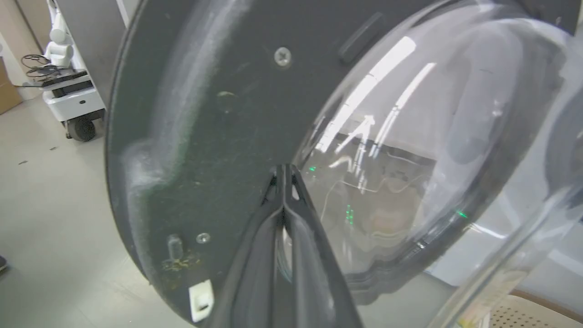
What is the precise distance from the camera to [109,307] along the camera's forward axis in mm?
541

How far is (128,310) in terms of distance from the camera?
53.2cm

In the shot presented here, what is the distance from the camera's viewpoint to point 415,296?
55.5 cm

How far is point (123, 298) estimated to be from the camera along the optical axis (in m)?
0.557

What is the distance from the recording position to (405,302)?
0.546 metres

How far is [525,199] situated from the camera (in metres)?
0.358

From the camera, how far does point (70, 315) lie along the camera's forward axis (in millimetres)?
518

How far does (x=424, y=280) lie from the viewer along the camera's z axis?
58.2 cm

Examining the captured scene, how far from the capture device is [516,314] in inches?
15.90
